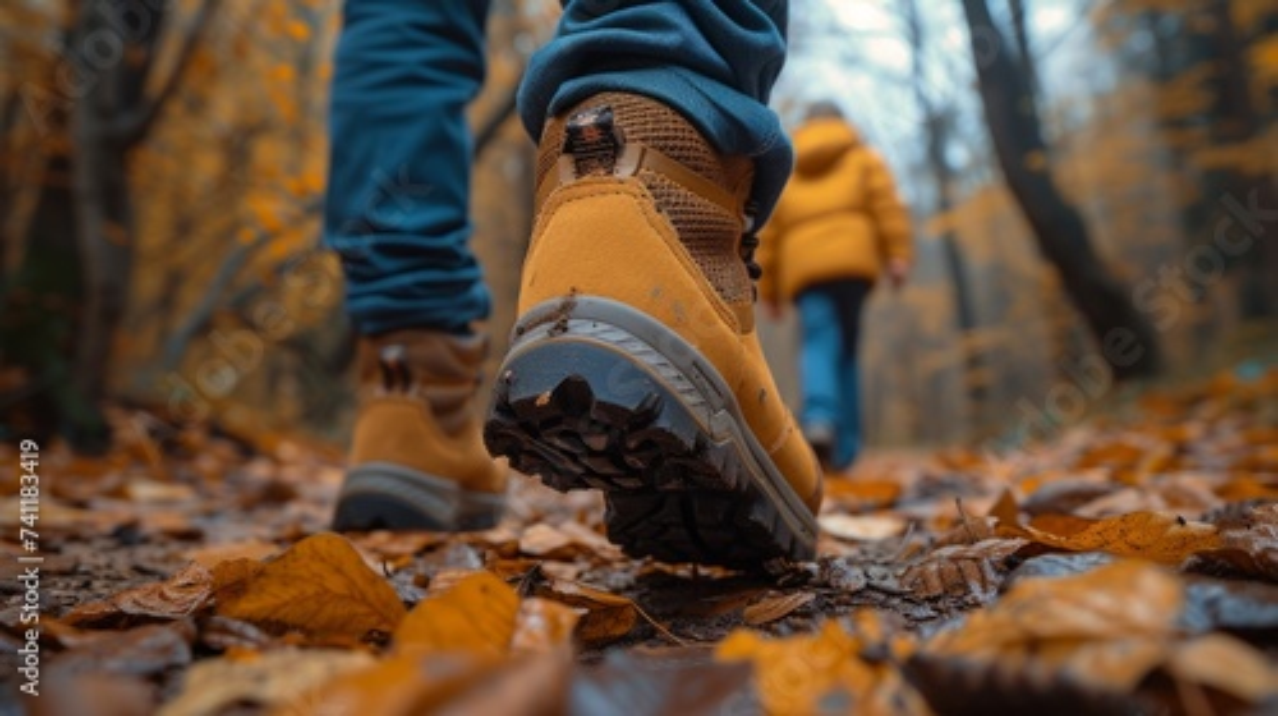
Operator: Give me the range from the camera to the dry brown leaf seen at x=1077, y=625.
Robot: It's 14.5 in away.
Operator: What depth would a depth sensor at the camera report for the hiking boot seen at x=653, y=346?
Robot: It's about 22.0 in away.
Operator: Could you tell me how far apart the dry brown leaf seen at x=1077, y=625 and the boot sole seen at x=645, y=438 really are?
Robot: About 8.6 in, straight-line.
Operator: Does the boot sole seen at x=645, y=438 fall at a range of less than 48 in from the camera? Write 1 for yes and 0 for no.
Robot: 1
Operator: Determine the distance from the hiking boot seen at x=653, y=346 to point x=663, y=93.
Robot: About 5.0 in apart.
